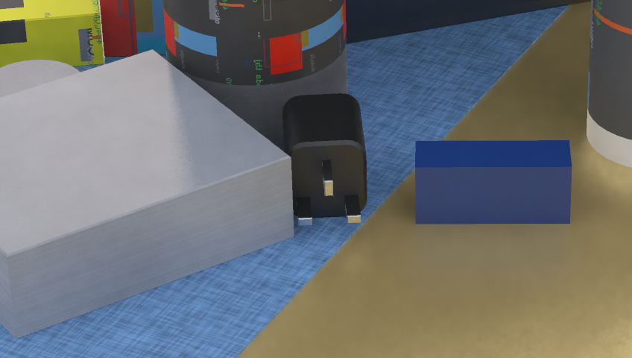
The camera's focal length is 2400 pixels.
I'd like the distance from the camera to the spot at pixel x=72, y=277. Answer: 1028 millimetres.
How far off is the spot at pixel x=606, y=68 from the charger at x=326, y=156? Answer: 142 millimetres.
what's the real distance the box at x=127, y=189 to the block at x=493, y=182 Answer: 167 millimetres.
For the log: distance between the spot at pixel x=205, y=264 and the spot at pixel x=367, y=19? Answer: 223 millimetres.
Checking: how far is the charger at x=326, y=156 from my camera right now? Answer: 1085 millimetres.
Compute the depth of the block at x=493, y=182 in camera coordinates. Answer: 1086 millimetres.
